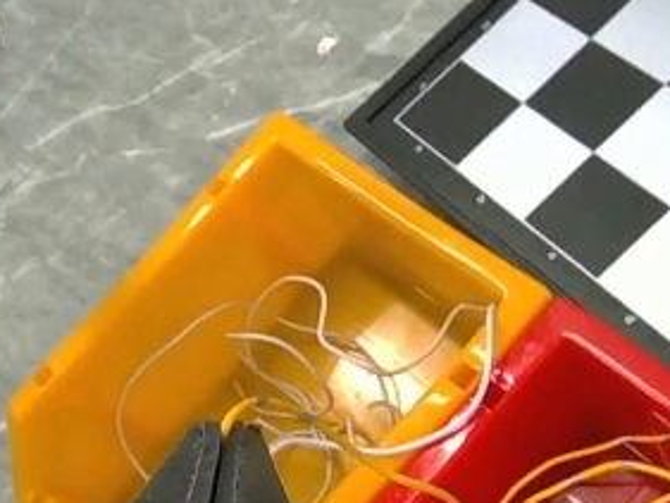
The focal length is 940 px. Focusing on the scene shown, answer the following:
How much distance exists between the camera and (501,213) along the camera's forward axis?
1.153ft

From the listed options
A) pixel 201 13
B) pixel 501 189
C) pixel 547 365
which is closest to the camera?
pixel 547 365

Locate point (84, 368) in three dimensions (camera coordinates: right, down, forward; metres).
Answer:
(-0.086, 0.040, 0.313)

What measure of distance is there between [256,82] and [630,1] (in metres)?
0.166

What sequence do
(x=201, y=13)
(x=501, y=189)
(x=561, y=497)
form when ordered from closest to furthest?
(x=561, y=497)
(x=501, y=189)
(x=201, y=13)

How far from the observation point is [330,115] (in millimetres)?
423

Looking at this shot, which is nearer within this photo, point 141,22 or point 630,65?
point 630,65

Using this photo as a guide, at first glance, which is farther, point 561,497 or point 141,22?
point 141,22

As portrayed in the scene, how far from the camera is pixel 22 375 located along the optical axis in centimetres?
41.4

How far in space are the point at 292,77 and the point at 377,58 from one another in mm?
41

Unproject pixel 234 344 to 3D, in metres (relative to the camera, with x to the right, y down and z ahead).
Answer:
(-0.039, 0.036, 0.359)

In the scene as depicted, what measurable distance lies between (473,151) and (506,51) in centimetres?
4.6

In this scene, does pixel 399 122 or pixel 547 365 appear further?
pixel 399 122

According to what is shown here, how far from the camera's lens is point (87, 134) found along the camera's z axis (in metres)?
0.466

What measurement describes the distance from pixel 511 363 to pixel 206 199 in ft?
0.398

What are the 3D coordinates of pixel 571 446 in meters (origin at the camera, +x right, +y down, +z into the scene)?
(0.071, 0.060, 0.287)

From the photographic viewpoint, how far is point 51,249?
0.442 meters

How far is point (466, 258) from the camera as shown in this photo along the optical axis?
283mm

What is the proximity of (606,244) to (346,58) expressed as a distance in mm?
159

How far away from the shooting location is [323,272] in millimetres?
382

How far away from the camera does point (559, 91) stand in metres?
0.367

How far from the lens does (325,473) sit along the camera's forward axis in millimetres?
344

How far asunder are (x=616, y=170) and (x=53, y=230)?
0.843 ft
